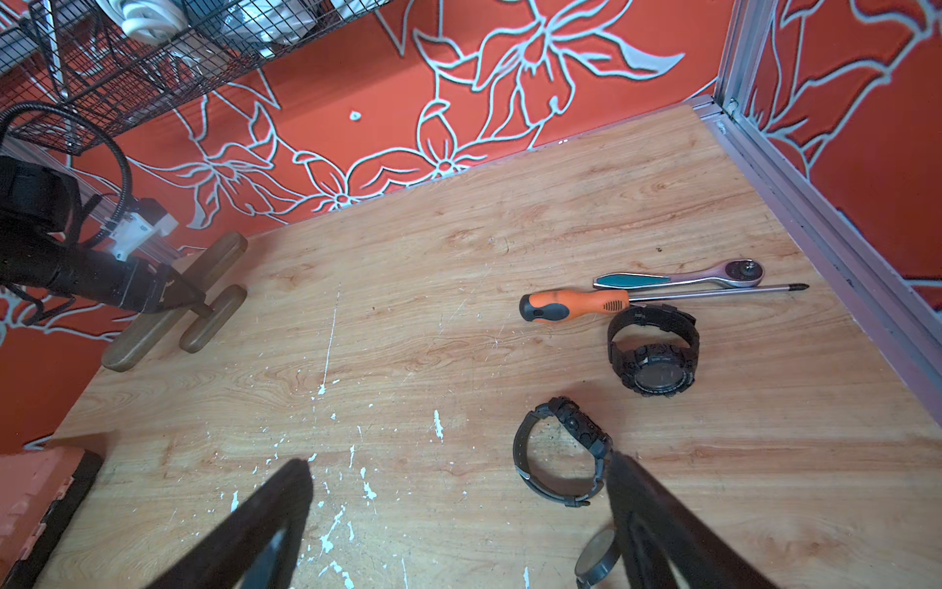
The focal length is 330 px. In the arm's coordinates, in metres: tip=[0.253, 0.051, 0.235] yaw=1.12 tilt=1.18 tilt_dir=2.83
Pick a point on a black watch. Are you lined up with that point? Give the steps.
Black watch: pixel (580, 425)
Where the gripper would land if lowered straight down: (556, 541)
Offset right in the picture ≈ 0.036 m
Offset up in the picture ≈ 0.064 m
Picture right, in the arm's axes = (cos(yaw), sin(yaw)) = (cos(1.12), sin(1.12)) = (0.436, 0.900)
Picture up, in the arm's axes = (-sin(yaw), cos(yaw)) = (-0.900, 0.436)
Move = offset right · picture right + offset up · picture up = 0.036 · (0.436, 0.900) + 0.064 · (-0.900, 0.436) = (-0.042, 0.060) m
Goal = tip + move = (0.253, 0.051) + (-0.042, 0.060) = (0.211, 0.111) m
Distance to move = √((-0.042)² + 0.060²) = 0.073 m
Lined up (within 0.02 m)? 0.073 ≥ 0.02, so no
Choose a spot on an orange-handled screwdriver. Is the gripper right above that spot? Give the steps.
Orange-handled screwdriver: pixel (570, 306)
Where the gripper would land if lowered straight down: (556, 541)
Offset right in the picture ≈ 0.050 m
Offset up in the picture ≈ 0.184 m
Picture right, in the arm's axes = (cos(yaw), sin(yaw)) = (cos(1.12), sin(1.12)) = (0.436, 0.900)
Picture up, in the arm's axes = (-sin(yaw), cos(yaw)) = (-0.900, 0.436)
Move = offset right · picture right + offset up · picture up = 0.050 · (0.436, 0.900) + 0.184 · (-0.900, 0.436) = (-0.144, 0.125) m
Goal = tip + move = (0.253, 0.051) + (-0.144, 0.125) = (0.109, 0.176) m
Distance to move = √((-0.144)² + 0.125²) = 0.191 m
Lined up (within 0.02 m)? 0.191 ≥ 0.02, so no
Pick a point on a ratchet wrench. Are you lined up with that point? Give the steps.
Ratchet wrench: pixel (713, 273)
Where the gripper would land if lowered straight down: (556, 541)
Offset right in the picture ≈ 0.193 m
Offset up in the picture ≈ 0.202 m
Picture right, in the arm's axes = (cos(yaw), sin(yaw)) = (cos(1.12), sin(1.12)) = (0.436, 0.900)
Picture up, in the arm's axes = (-sin(yaw), cos(yaw)) = (-0.900, 0.436)
Move = offset right · picture right + offset up · picture up = 0.193 · (0.436, 0.900) + 0.202 · (-0.900, 0.436) = (-0.098, 0.262) m
Goal = tip + move = (0.253, 0.051) + (-0.098, 0.262) = (0.155, 0.313) m
Distance to move = √((-0.098)² + 0.262²) = 0.280 m
Lined up (within 0.02 m)? 0.280 ≥ 0.02, so no
